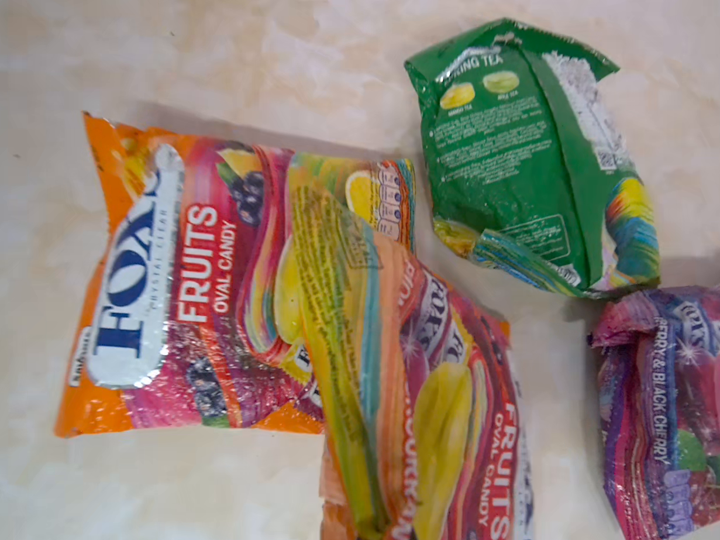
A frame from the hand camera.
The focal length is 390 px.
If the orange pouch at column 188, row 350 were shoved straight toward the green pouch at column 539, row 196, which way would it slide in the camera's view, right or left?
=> right
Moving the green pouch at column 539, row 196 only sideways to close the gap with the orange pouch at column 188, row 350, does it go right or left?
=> left
